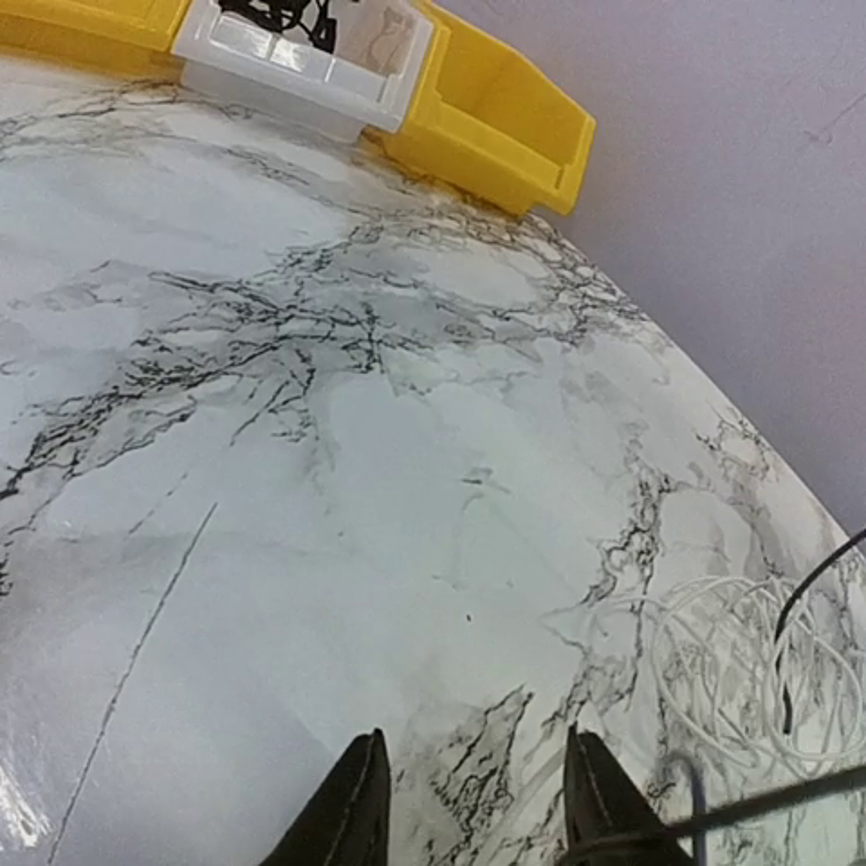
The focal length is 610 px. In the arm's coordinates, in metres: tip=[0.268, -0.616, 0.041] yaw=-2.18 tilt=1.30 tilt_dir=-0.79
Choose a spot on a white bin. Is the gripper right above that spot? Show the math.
White bin: pixel (354, 89)
Where the gripper would land: (403, 792)
Error right in the picture ≈ -0.077 m
Error up in the picture ≈ 0.276 m
Picture right, in the arm's axes = (cos(yaw), sin(yaw)) = (cos(-2.18), sin(-2.18)) = (-0.572, -0.820)
Picture up, in the arm's axes = (-sin(yaw), cos(yaw)) = (0.820, -0.572)
Move = error right × picture right + error up × picture up = -0.077 × (-0.572, -0.820) + 0.276 × (0.820, -0.572) = (0.270, -0.095) m
Goal = tip + move = (0.268, -0.616) + (0.270, -0.095) = (0.538, -0.711) m
Distance to move = √(0.270² + (-0.095)²) = 0.286 m
Lined up (within 0.02 m)? 0.286 ≥ 0.02, so no
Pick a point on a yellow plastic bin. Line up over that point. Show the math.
Yellow plastic bin: pixel (125, 36)
Where the gripper would land: (403, 792)
Error right in the picture ≈ -0.183 m
Error up in the picture ≈ 0.237 m
Picture right, in the arm's axes = (cos(yaw), sin(yaw)) = (cos(-2.18), sin(-2.18)) = (-0.572, -0.820)
Picture up, in the arm's axes = (-sin(yaw), cos(yaw)) = (0.820, -0.572)
Move = error right × picture right + error up × picture up = -0.183 × (-0.572, -0.820) + 0.237 × (0.820, -0.572) = (0.299, 0.014) m
Goal = tip + move = (0.268, -0.616) + (0.299, 0.014) = (0.567, -0.602) m
Distance to move = √(0.299² + 0.014²) = 0.299 m
Lined up before moving (within 0.02 m)? 0.299 ≥ 0.02, so no
